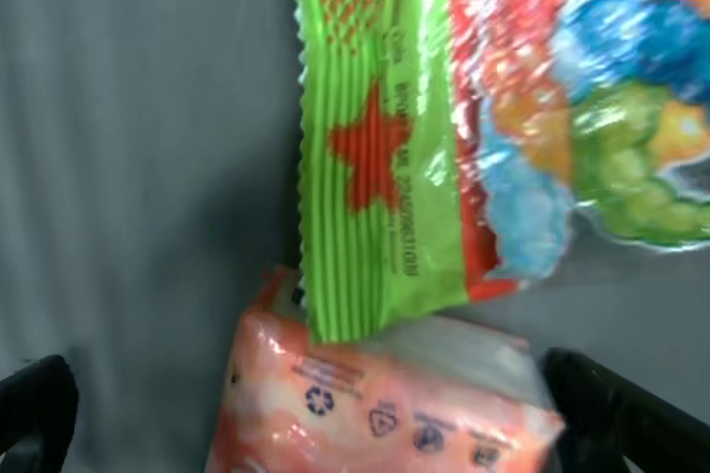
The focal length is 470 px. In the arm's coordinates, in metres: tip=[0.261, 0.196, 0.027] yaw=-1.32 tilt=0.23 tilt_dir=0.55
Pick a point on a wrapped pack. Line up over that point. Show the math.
Wrapped pack: pixel (386, 402)
Spot straight below the gripper: (311, 381)
Error right in the picture ≈ 0.014 m
Error up in the picture ≈ 0.010 m (measured in the arm's xy plane; from this camera angle, the point appears below the landing spot)
Picture right, in the arm's axes = (cos(yaw), sin(yaw)) = (cos(-1.32), sin(-1.32)) = (0.248, -0.969)
Picture up, in the arm's axes = (-sin(yaw), cos(yaw)) = (0.969, 0.248)
Move = error right × picture right + error up × picture up = 0.014 × (0.248, -0.969) + 0.010 × (0.969, 0.248) = (0.013, -0.011) m
New position = tip + move = (0.261, 0.196) + (0.013, -0.011) = (0.274, 0.185) m
Distance to move = √(0.013² + (-0.011)²) = 0.017 m
Lined up already (within 0.02 m)? 0.017 < 0.02, so yes
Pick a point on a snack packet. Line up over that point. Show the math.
Snack packet: pixel (373, 145)
Spot straight below the gripper: (311, 381)
Error right in the picture ≈ 0.010 m
Error up in the picture ≈ 0.049 m
Picture right, in the arm's axes = (cos(yaw), sin(yaw)) = (cos(-1.32), sin(-1.32)) = (0.248, -0.969)
Picture up, in the arm's axes = (-sin(yaw), cos(yaw)) = (0.969, 0.248)
Move = error right × picture right + error up × picture up = 0.010 × (0.248, -0.969) + 0.049 × (0.969, 0.248) = (0.050, 0.002) m
New position = tip + move = (0.261, 0.196) + (0.050, 0.002) = (0.311, 0.198) m
Distance to move = √(0.050² + 0.002²) = 0.050 m
Lined up already (within 0.02 m)? 0.050 ≥ 0.02, so no
